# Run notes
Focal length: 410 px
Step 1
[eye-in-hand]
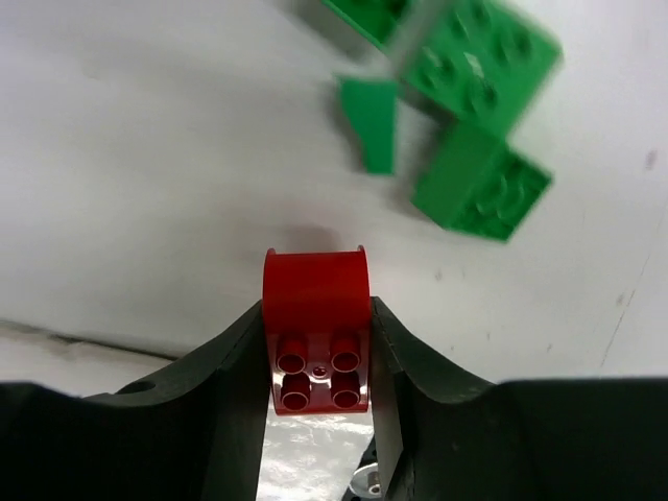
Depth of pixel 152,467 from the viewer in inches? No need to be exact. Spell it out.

Two inches

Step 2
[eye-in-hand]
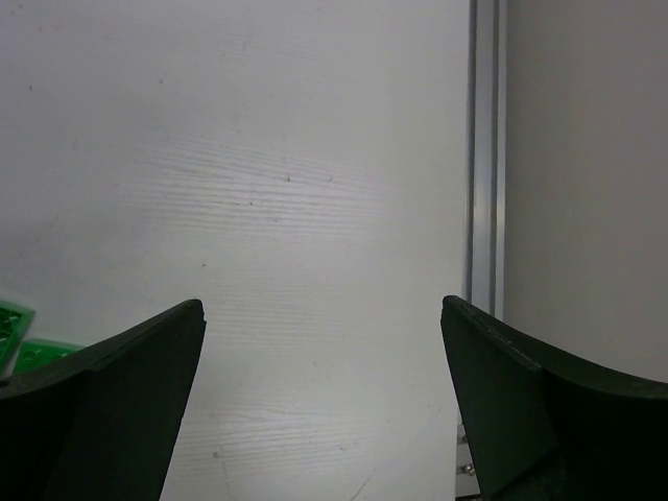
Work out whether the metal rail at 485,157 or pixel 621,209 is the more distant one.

The metal rail at 485,157

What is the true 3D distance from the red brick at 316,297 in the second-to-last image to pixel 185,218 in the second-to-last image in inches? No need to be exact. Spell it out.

Three inches

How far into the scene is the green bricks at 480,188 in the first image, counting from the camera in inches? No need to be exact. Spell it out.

Five inches

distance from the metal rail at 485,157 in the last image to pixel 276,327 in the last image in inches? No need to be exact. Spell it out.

Eleven inches

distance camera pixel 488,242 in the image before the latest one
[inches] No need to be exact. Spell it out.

Seven inches

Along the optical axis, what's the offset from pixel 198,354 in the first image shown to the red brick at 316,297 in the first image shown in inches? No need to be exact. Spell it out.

One inch

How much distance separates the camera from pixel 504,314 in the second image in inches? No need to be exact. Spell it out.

Seventeen inches

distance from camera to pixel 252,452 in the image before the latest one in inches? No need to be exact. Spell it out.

Four inches

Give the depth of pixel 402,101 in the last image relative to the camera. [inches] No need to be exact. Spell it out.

Fifteen inches

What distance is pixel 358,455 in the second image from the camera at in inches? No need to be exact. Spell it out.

Fourteen inches

